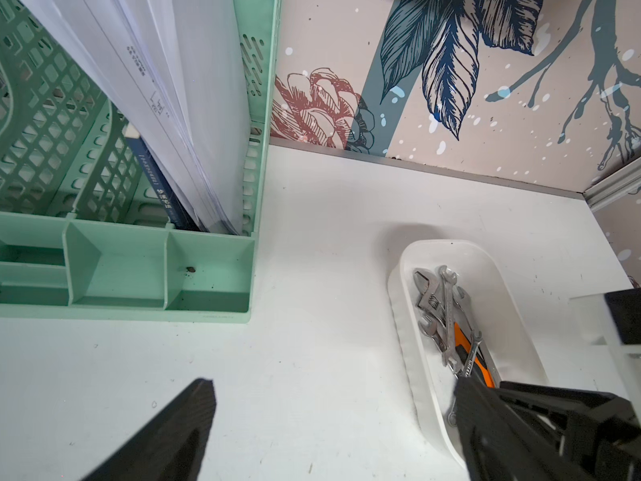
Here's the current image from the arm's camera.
Left/right offset of the organiser located at <69, 243> with respect to the end effector?
(A) right 9.5 inches
(B) left 9.5 inches
=> (B) left 9.5 inches
Left/right offset of the blue book located at <178, 216> with respect to the end effector?
(A) left 6.0 inches
(B) right 6.0 inches
=> (A) left 6.0 inches
Would the organiser located at <69, 243> remain out ahead of the end effector after it moves 9.1 inches forward?
(A) No
(B) Yes
=> (A) No
Robot, how far forward along the gripper's axis is the blue book located at <178, 216> from your fingertips?
(A) 2.9 inches
(B) 4.5 inches
(C) 7.1 inches
=> (C) 7.1 inches
